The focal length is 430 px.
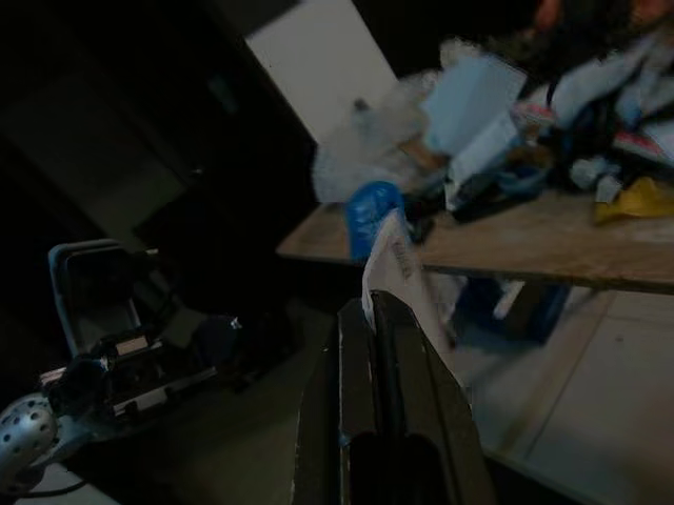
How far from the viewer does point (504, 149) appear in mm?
389

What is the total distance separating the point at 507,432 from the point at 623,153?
2.780 feet

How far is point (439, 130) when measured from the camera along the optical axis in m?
0.485

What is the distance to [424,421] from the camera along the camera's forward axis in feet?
0.216

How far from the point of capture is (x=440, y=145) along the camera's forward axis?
0.478 m

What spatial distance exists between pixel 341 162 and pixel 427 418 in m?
0.582

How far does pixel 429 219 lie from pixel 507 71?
18.3cm

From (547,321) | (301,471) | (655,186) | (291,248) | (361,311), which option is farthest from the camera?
(547,321)

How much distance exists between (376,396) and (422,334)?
0.059 ft

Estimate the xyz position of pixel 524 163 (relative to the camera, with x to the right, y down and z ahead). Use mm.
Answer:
(171, -74, 388)

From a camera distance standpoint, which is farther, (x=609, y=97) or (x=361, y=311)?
(x=609, y=97)

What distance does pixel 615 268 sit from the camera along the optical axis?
0.267 meters

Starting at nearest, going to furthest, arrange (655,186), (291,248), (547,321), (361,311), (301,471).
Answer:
(301,471), (361,311), (655,186), (291,248), (547,321)

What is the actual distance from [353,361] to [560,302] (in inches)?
47.86

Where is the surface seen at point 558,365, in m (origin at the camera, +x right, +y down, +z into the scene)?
(0.524, 0.286, 1.002)

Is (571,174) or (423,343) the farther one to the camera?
(571,174)

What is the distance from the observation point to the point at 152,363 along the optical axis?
28.4cm

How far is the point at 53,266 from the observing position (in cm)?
28.3

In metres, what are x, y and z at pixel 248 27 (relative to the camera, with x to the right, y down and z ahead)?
(-0.194, -0.474, 0.932)

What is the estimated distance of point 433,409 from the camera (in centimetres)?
6.8

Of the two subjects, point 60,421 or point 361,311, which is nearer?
point 361,311

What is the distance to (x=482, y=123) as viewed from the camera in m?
0.460

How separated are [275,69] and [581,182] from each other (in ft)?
2.663
